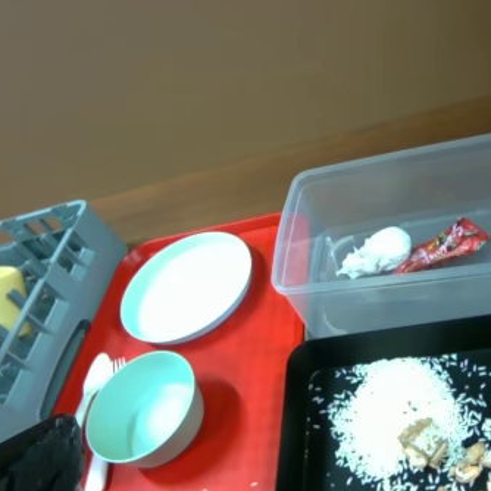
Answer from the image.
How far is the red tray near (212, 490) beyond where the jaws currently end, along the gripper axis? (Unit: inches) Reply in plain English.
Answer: Roughly 9.3 in.
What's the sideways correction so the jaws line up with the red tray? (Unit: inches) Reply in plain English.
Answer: 3.6 in to the left, more or less.
